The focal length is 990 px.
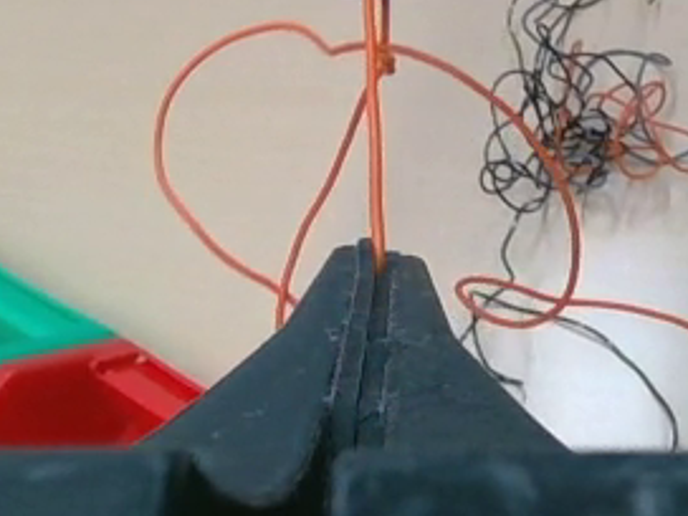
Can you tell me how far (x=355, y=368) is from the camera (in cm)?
9.9

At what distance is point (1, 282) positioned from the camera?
46.1cm

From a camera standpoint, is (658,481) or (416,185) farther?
(416,185)

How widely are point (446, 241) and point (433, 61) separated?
0.351 ft

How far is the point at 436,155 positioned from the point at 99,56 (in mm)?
228

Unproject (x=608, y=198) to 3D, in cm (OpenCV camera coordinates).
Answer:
(11.8, -2.7, 43.4)

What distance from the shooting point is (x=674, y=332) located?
392 mm

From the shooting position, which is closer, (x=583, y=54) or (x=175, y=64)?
(x=583, y=54)

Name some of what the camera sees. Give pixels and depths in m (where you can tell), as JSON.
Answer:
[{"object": "orange wire", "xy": [375, 163]}, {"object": "dark knot", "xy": [577, 110], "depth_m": 0.465}]

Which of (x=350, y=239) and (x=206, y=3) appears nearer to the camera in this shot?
(x=350, y=239)

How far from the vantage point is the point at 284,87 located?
527mm

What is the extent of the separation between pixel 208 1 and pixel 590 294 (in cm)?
30.3

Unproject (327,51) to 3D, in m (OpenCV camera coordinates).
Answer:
(-0.009, -0.112, 0.532)

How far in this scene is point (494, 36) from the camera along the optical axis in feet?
1.655

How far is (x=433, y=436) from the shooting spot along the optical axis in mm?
81

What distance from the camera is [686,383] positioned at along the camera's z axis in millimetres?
381

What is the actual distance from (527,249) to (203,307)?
151 mm

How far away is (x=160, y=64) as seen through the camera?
22.24 inches
